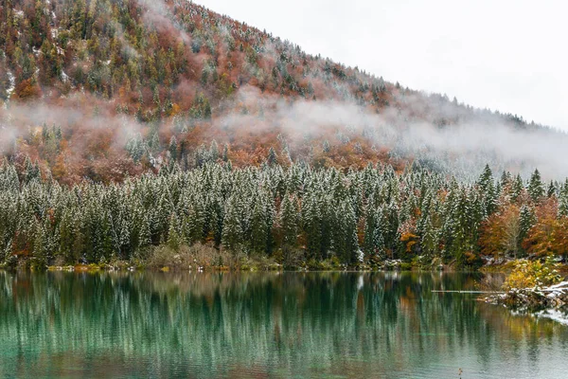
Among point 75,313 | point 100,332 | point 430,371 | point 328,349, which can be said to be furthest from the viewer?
point 75,313

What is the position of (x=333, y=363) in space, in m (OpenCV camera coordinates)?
(2.99, 10.44, 38.31)

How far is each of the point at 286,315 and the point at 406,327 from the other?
12.3 meters

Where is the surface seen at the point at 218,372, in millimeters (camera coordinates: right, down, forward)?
(-3669, 10214, 35562)

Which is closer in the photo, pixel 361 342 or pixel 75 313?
pixel 361 342

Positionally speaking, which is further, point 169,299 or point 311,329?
point 169,299

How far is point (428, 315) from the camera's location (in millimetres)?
59719

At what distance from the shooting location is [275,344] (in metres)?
45.3

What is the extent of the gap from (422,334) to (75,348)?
25.5 meters

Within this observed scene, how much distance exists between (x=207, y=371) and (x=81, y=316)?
28.3m

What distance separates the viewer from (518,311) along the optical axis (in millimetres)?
61656

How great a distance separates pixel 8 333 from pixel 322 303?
108ft

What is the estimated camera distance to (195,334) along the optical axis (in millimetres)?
49312

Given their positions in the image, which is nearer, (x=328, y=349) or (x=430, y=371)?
(x=430, y=371)

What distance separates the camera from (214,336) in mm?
48438

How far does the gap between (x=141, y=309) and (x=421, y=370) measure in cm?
3663

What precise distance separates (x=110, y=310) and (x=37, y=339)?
55.8 ft

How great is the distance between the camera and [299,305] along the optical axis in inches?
2685

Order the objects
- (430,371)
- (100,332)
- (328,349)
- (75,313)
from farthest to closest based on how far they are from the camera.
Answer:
(75,313)
(100,332)
(328,349)
(430,371)

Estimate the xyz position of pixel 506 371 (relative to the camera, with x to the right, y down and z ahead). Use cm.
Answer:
(1253, 1024, 3584)

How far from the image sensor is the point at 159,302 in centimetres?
7050

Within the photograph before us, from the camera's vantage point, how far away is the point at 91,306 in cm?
6781

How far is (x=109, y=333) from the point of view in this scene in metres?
50.3
